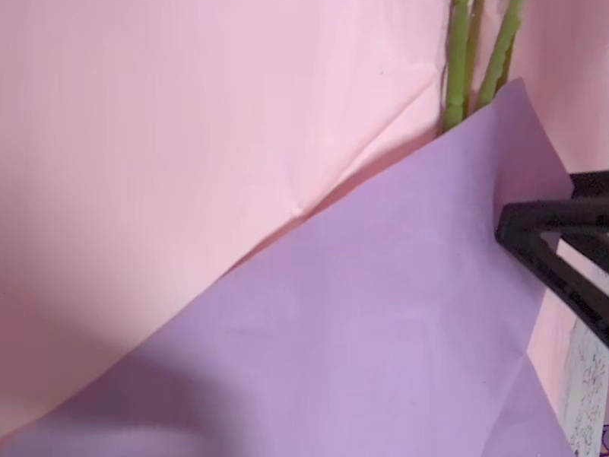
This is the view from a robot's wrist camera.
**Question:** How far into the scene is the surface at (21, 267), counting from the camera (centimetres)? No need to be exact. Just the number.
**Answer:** 7

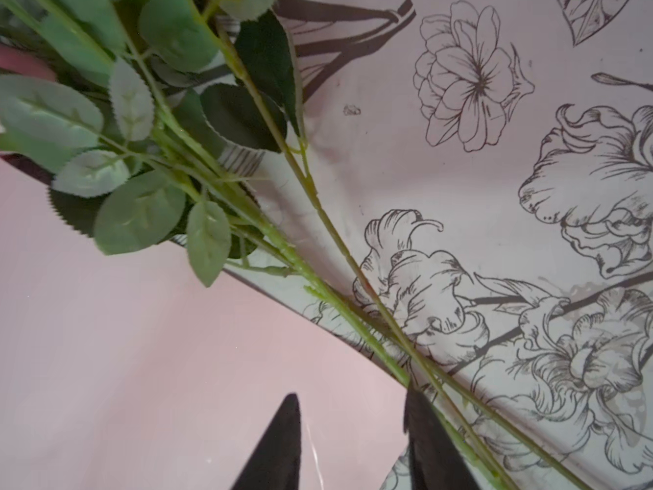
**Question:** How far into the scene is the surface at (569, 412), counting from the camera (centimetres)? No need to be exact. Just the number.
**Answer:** 16

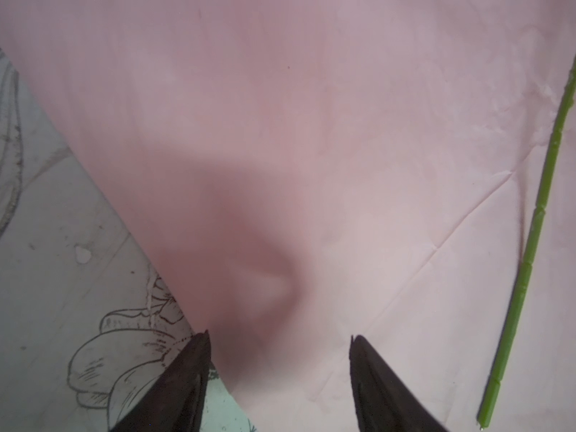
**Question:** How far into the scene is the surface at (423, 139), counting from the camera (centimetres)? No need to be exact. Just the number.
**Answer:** 15

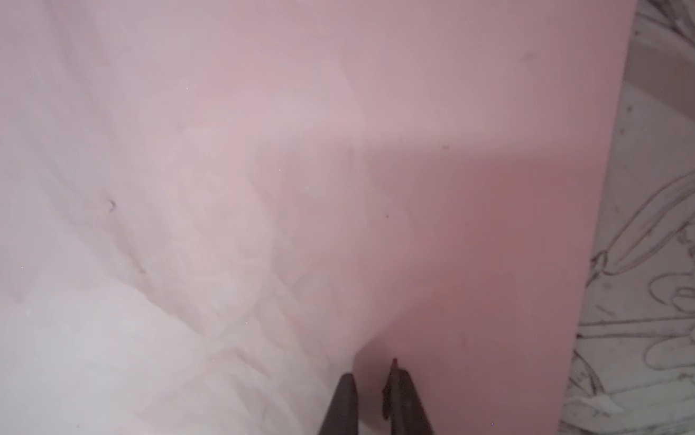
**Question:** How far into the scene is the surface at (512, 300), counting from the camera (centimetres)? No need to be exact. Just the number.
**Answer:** 9

